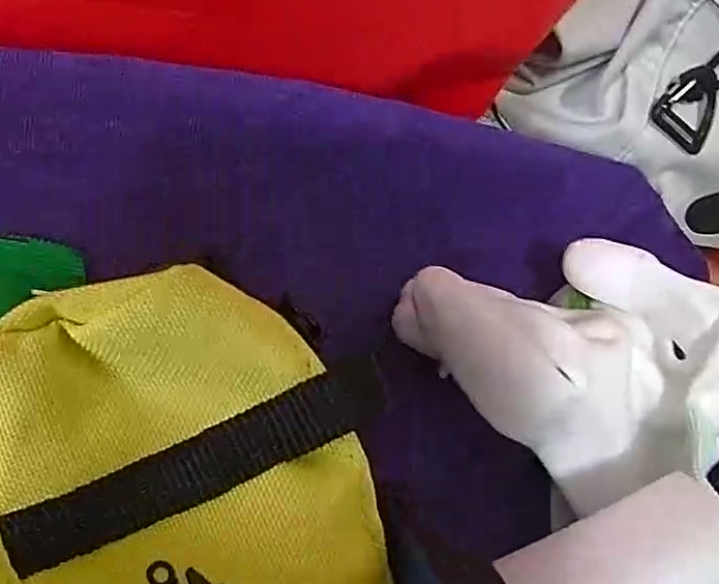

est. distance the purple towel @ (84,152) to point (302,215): 2.7 inches.
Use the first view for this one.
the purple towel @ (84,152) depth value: 6.0 inches.
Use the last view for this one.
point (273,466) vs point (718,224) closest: Point (273,466).
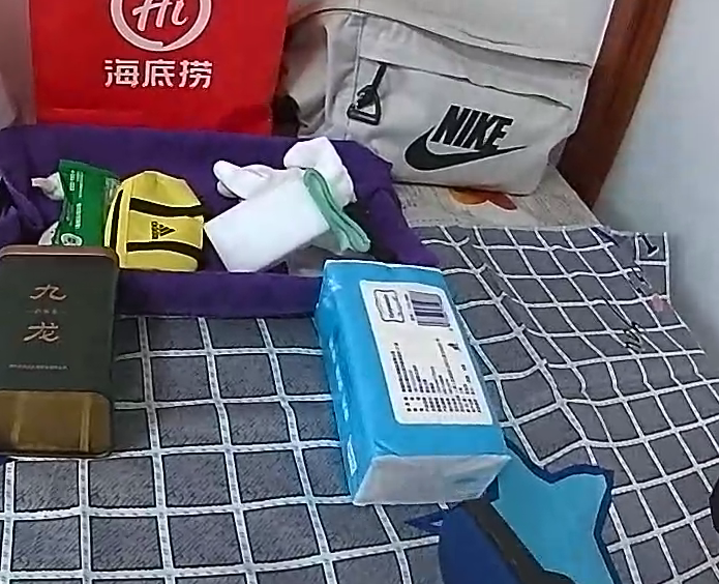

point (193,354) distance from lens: 16.2 inches.
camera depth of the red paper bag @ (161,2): 19.0 inches.
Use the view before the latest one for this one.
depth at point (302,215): 7.5 inches.
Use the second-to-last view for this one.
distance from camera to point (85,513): 3.5 inches.
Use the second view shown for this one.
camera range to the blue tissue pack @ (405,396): 14.2 inches.
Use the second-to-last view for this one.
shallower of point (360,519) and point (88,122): Point (360,519).
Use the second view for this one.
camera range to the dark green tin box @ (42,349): 12.0 inches.
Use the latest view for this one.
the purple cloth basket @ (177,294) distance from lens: 16.5 inches.
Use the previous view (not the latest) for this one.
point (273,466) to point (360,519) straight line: 0.7 inches.
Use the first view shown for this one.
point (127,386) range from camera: 3.8 inches.
